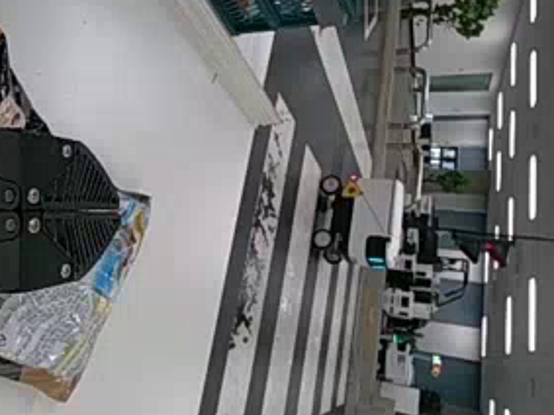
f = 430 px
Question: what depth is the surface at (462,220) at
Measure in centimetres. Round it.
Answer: Close to 1293 cm.

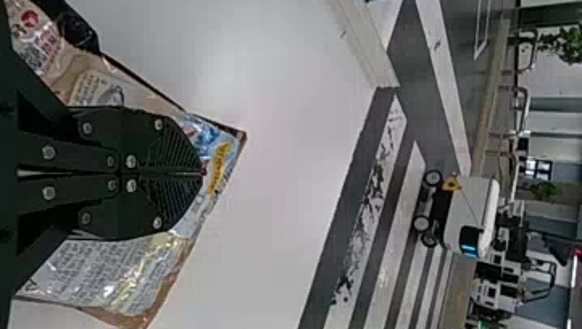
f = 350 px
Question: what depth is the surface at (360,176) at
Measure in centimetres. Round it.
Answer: Close to 239 cm.

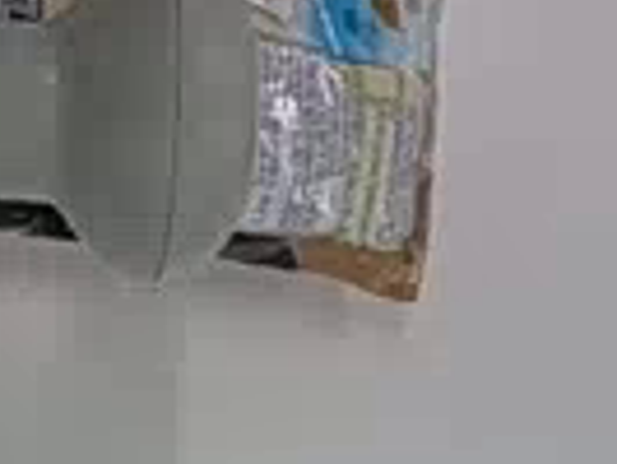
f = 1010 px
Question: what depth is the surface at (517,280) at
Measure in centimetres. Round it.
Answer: Close to 43 cm.

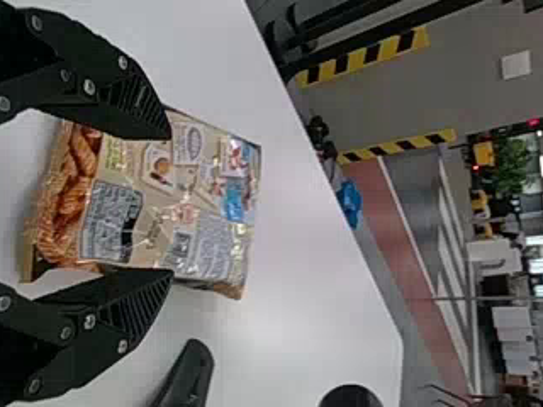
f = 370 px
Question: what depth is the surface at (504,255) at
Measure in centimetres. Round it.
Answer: Close to 630 cm.

